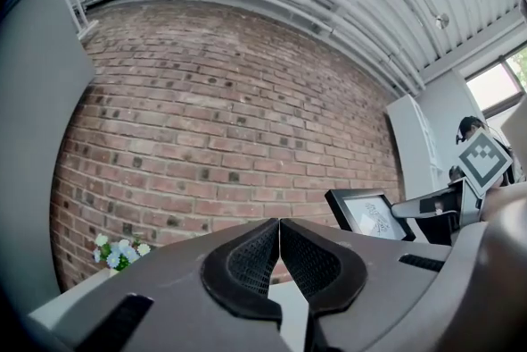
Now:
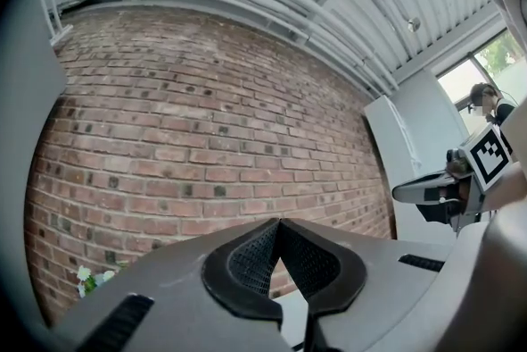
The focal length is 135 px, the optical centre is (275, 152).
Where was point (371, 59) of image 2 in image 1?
[397, 55]
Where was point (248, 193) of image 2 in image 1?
[260, 181]
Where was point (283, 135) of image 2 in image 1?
[299, 128]
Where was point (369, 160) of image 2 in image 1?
[387, 161]
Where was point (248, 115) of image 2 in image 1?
[266, 107]
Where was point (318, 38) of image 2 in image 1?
[342, 32]
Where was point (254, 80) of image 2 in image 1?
[274, 73]
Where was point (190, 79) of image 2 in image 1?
[212, 71]
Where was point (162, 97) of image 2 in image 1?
[186, 88]
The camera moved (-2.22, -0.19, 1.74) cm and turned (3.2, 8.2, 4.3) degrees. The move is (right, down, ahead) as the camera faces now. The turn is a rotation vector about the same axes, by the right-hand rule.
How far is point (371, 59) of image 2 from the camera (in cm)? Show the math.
Match in image 1: (397, 55)
Lens distortion: too large to triangulate
Depth ≈ 120.6 cm
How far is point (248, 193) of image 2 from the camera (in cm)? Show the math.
Match in image 1: (260, 181)
Lens distortion: small
Corrected for the turn = (260, 181) rotated by (-3.2, -8.2, -4.3) degrees = (242, 192)
Shift in x = 242 - 248 = -6 px, too small to triangulate
Depth ≈ 46.5 cm
